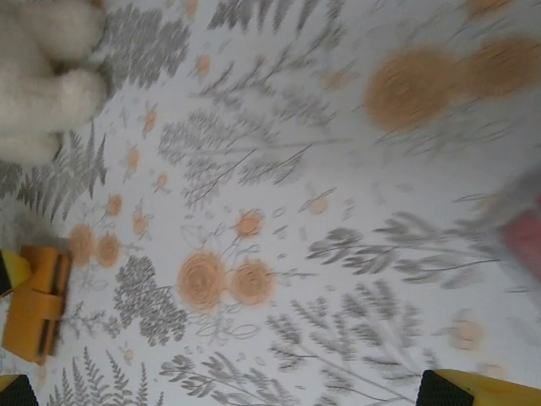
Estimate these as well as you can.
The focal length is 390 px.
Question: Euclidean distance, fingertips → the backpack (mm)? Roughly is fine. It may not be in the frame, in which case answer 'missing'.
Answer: missing

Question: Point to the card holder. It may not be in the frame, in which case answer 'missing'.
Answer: x=40, y=302

